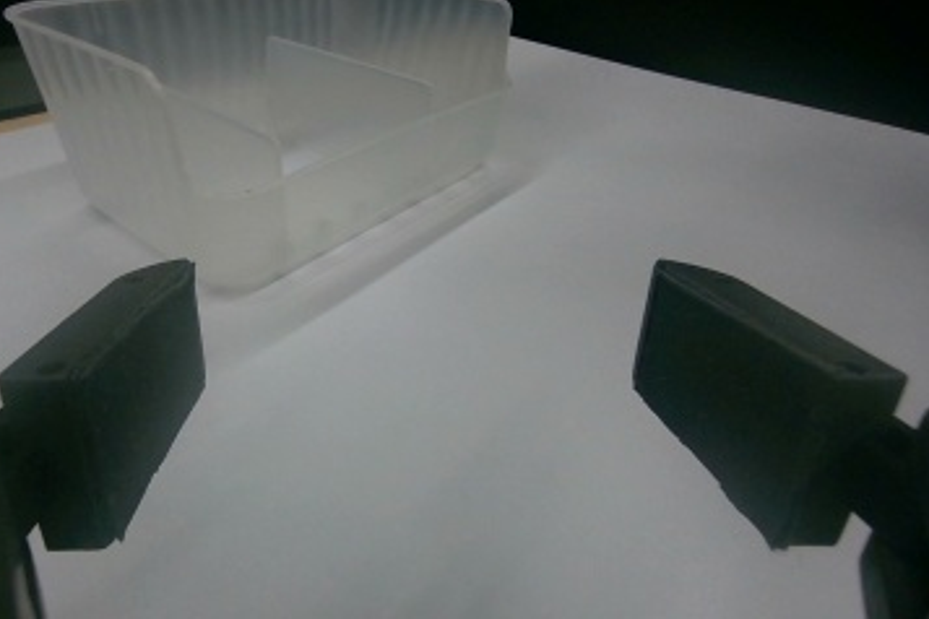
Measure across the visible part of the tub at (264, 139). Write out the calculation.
True size ≈ 23.8 cm
Opposite edges: (63, 144), (490, 144)
Apparent size = 490 - 63 = 427 px
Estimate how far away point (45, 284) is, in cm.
24.7
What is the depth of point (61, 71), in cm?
24.1
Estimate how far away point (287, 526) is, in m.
0.16
